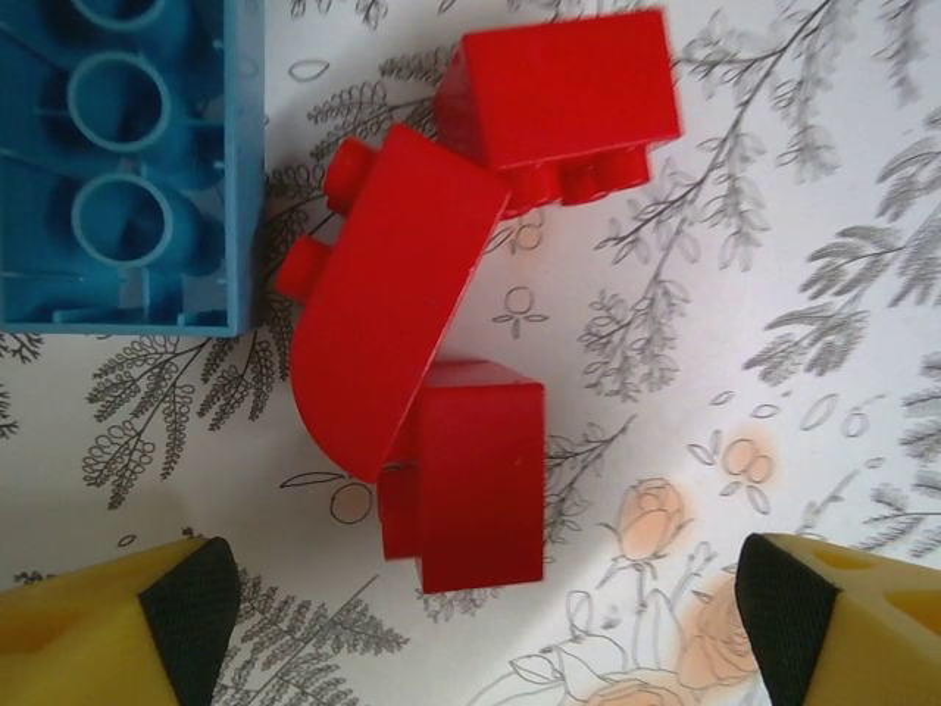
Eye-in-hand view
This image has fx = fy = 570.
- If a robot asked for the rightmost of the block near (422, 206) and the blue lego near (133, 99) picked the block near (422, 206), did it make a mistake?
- No.
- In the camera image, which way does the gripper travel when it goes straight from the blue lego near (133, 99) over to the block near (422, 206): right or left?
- Right.
